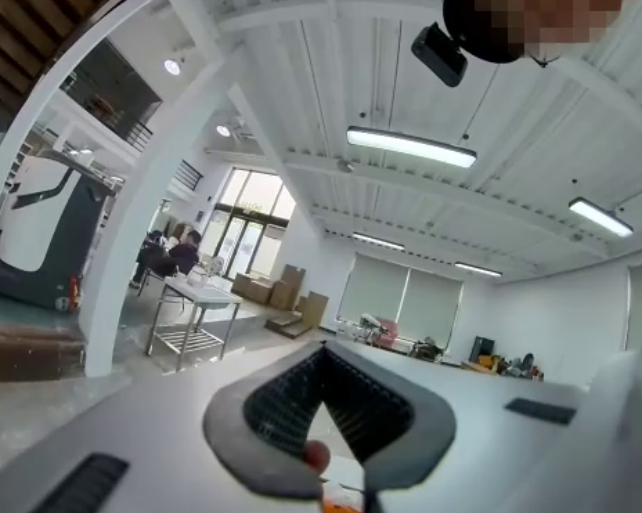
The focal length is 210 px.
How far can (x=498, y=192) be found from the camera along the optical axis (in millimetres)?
2046

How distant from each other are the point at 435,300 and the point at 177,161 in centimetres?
556.5

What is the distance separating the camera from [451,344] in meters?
4.646

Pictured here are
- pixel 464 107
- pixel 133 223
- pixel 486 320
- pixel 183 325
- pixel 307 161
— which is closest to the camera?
pixel 133 223

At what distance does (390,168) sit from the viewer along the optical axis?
243.9 cm

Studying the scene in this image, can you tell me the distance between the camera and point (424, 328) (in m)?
4.834

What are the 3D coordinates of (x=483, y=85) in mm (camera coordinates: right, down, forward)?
(1213, -1246, 1010)

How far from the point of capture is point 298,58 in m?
1.323

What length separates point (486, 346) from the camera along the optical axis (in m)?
4.369

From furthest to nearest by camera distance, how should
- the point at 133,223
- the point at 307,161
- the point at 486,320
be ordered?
the point at 486,320
the point at 307,161
the point at 133,223

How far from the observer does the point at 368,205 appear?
3.706m

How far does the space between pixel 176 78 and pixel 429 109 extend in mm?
6231

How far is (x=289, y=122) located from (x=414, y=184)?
1.696 metres

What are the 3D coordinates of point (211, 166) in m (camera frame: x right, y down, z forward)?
(-3.406, -2.738, 5.651)

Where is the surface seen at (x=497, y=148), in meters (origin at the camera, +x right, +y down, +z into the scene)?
(1.701, -1.007, 1.491)

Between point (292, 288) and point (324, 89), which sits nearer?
point (324, 89)

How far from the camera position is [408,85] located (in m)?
1.290

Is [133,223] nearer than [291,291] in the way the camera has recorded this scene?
Yes

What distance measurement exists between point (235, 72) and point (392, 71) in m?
1.316

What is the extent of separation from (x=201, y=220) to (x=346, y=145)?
491.6 centimetres

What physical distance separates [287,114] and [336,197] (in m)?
1.950

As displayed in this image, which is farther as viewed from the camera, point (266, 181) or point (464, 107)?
point (266, 181)

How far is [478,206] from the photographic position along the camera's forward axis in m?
2.169
